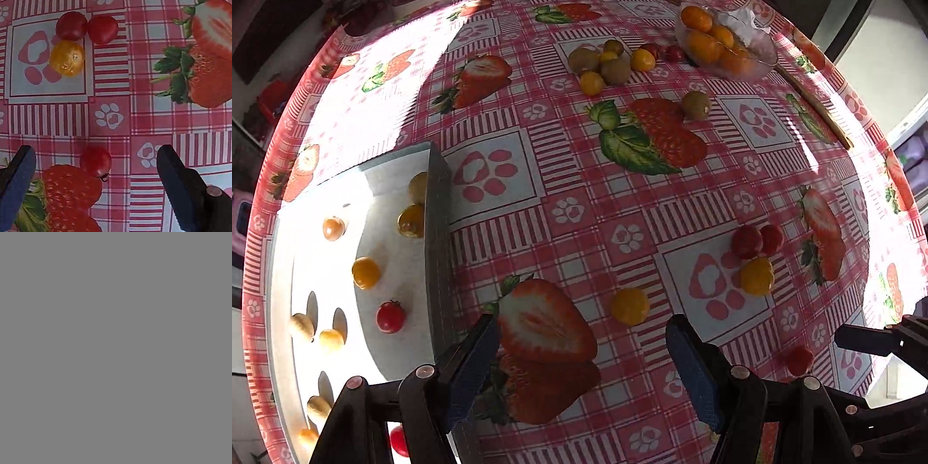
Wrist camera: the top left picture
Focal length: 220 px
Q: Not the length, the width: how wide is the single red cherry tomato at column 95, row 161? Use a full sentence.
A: The width of the single red cherry tomato at column 95, row 161 is 2.1 centimeters.
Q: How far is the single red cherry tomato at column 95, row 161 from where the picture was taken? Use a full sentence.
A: The estimated depth of the single red cherry tomato at column 95, row 161 from the camera is 13.3 centimeters.
